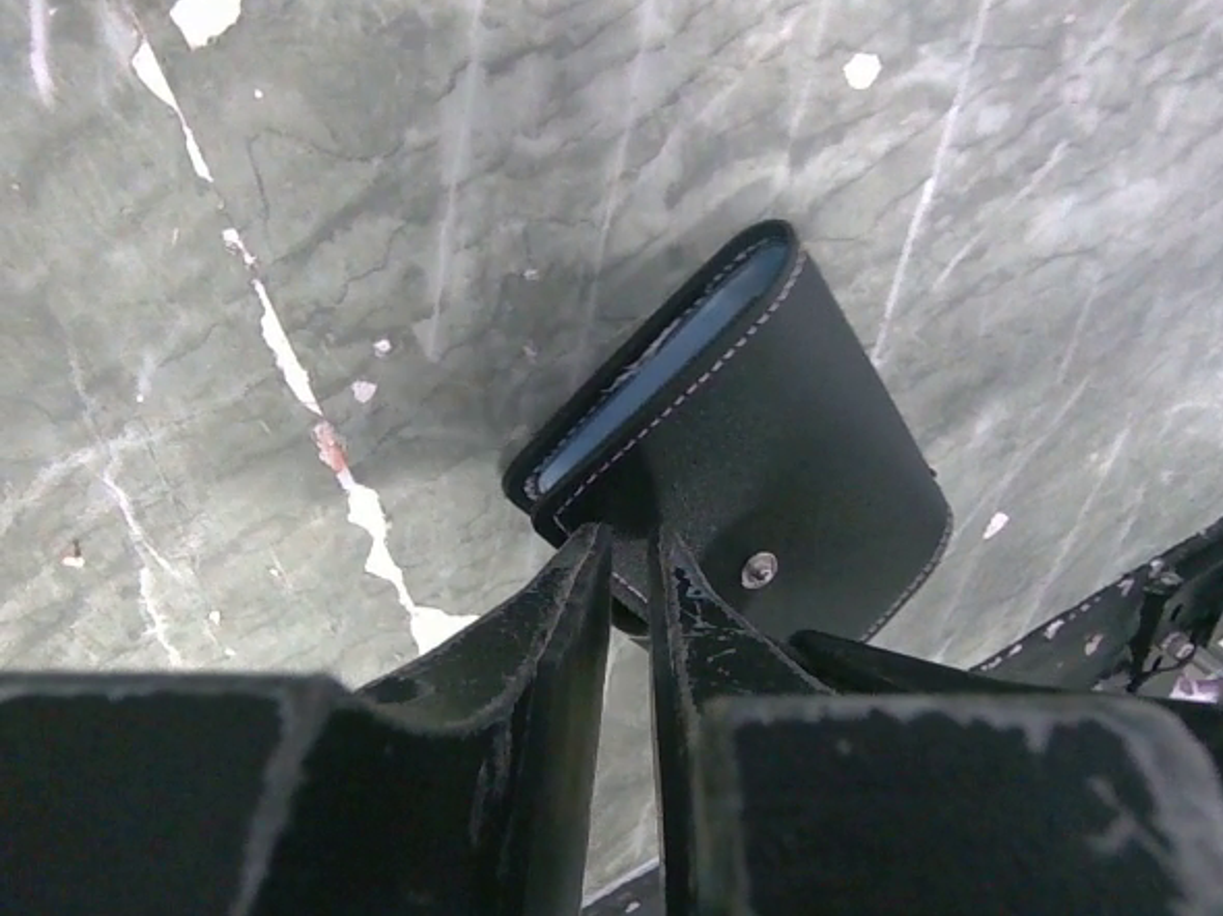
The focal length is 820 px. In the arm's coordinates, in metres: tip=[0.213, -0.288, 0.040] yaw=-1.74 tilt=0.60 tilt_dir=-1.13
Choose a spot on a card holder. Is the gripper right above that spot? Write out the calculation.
Card holder: at (743, 427)
Spot straight below the gripper: (641, 517)
Gap right in the picture ~ 0.022 m
Gap up in the picture ~ 0.014 m
Picture right, in the arm's axes = (cos(yaw), sin(yaw)) = (cos(-1.74), sin(-1.74)) = (-0.168, -0.986)
Picture up, in the arm's axes = (-sin(yaw), cos(yaw)) = (0.986, -0.168)
Move = gap right * picture right + gap up * picture up = 0.022 * (-0.168, -0.986) + 0.014 * (0.986, -0.168) = (0.010, -0.024) m
Goal = tip + move = (0.213, -0.288) + (0.010, -0.024) = (0.223, -0.312) m
Length of the move = sqrt(0.010**2 + (-0.024)**2) = 0.026 m
Lined up (within 0.02 m)? 0.026 >= 0.02, so no
